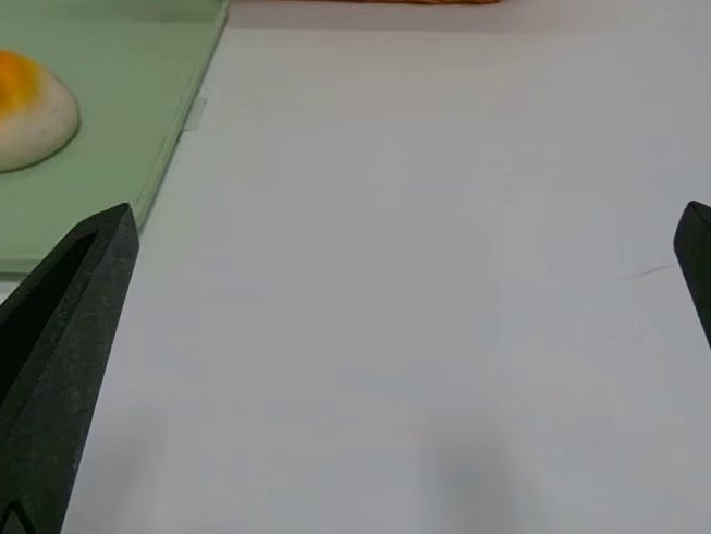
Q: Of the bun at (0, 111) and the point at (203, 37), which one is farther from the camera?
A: point at (203, 37)
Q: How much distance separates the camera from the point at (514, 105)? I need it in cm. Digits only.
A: 35.1
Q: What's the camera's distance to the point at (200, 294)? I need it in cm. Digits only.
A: 25.2
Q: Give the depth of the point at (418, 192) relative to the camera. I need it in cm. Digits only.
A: 29.9
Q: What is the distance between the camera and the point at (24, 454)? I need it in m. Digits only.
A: 0.076
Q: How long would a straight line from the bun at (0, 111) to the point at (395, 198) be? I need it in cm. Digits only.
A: 17.0
